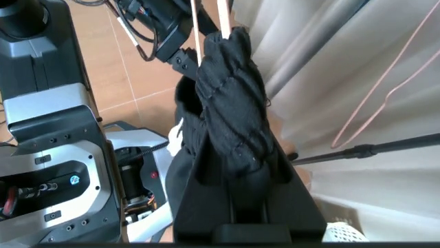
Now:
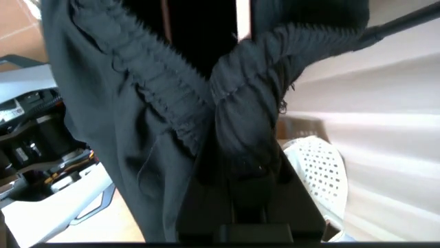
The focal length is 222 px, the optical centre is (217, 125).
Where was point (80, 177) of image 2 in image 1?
[137, 219]
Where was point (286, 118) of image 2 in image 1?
[322, 202]
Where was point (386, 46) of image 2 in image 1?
[400, 154]
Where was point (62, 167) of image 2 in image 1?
[126, 207]
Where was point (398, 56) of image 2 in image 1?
[411, 163]
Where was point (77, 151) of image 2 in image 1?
[141, 197]
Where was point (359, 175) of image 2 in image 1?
out of view
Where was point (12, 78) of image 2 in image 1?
[117, 136]
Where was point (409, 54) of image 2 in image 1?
[419, 164]
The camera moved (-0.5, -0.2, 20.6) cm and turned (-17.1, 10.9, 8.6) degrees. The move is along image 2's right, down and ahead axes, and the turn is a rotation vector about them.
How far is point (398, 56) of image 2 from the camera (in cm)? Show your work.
Same point in image 1: (411, 163)
Lens distortion: small
Without the rotation = (411, 163) rotated by (17.1, -10.9, -8.6) degrees = (347, 73)
Shift in x = 347 - 398 = -51 px
Pixels from centre = 347 - 217 = 130 px
Depth = (focal length · move right - pixels from centre · move ahead) / shift = (222 · (-0.5) - 130 · 20.6) / (-51) = (-111 - 2678) / (-51) = -2789 / (-51) = 54.7 cm
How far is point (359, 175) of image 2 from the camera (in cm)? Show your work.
Same point in image 1: out of view, so can't triangulate
Estimated depth ≈ 90.6 cm
